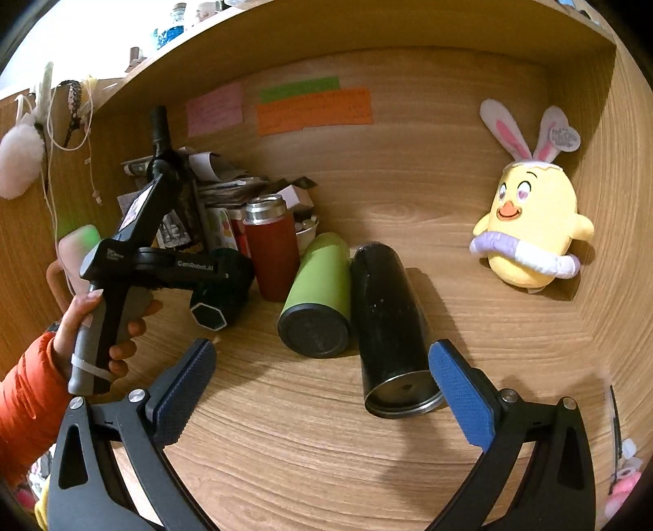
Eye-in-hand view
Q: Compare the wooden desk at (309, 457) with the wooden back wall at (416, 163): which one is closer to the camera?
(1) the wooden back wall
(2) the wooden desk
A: 2
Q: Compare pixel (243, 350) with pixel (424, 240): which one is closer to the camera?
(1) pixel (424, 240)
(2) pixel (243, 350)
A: 2
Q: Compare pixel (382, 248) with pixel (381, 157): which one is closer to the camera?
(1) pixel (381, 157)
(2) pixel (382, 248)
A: 2
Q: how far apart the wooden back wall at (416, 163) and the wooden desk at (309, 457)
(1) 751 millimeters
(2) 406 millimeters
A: 2
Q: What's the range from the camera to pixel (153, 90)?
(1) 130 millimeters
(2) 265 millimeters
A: 2
